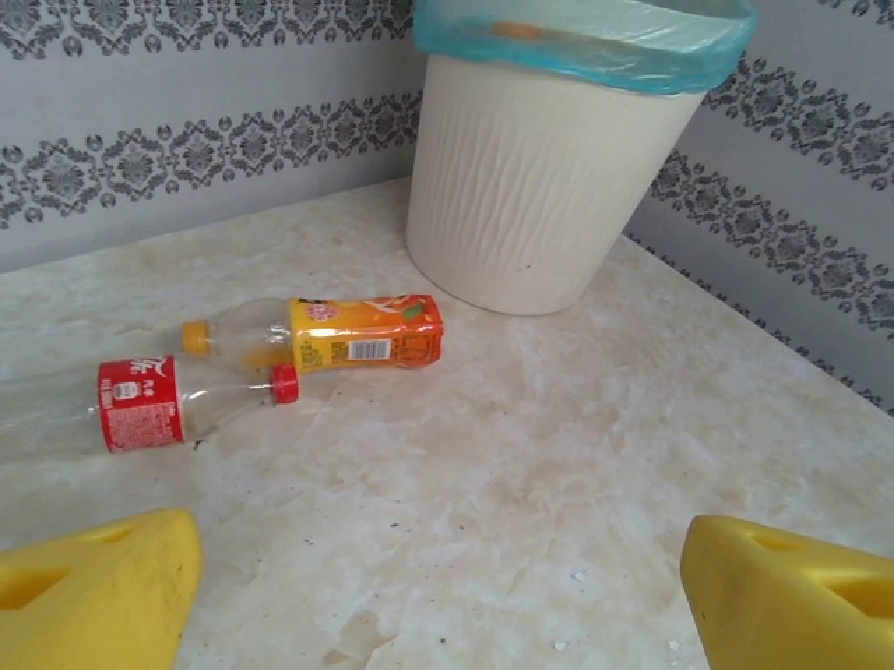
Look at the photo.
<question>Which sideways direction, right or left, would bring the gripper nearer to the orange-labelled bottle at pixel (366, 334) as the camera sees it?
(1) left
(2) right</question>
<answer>(1)</answer>
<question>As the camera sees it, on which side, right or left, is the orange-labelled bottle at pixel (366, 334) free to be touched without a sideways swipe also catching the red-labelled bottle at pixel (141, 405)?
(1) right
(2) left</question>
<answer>(1)</answer>
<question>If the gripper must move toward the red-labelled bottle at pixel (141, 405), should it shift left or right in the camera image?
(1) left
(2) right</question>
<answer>(1)</answer>
